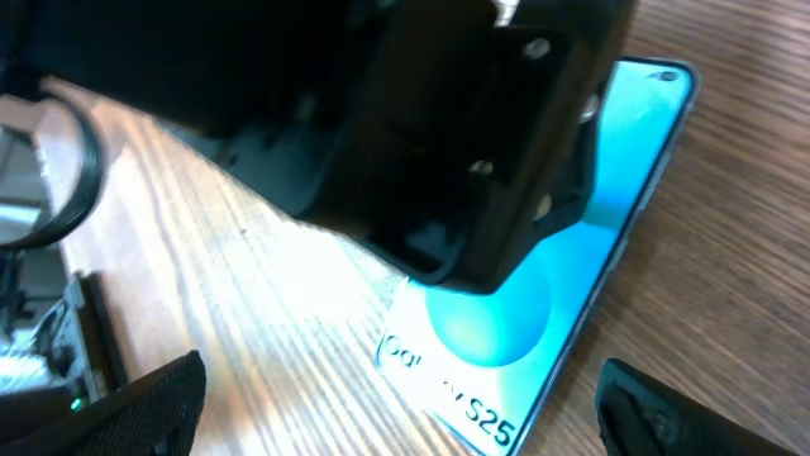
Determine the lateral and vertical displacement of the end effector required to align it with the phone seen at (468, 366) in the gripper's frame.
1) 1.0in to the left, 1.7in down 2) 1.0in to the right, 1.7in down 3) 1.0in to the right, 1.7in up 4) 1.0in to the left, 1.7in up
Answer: 2
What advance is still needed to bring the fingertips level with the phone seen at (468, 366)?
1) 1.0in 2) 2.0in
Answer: 2
